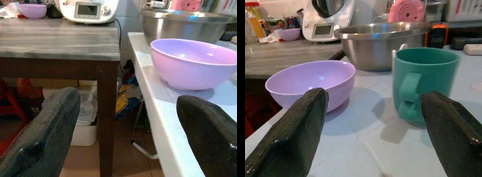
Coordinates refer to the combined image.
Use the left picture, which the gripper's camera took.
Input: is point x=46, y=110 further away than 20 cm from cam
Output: Nope.
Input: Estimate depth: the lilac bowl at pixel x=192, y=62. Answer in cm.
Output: Around 19.6 cm.
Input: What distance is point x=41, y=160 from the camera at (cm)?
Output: Around 5.6 cm.
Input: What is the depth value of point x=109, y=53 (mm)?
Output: Around 393 mm.
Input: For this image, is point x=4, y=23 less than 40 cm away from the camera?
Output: Nope.
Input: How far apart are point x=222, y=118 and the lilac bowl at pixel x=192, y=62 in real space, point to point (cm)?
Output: Around 14.6 cm.
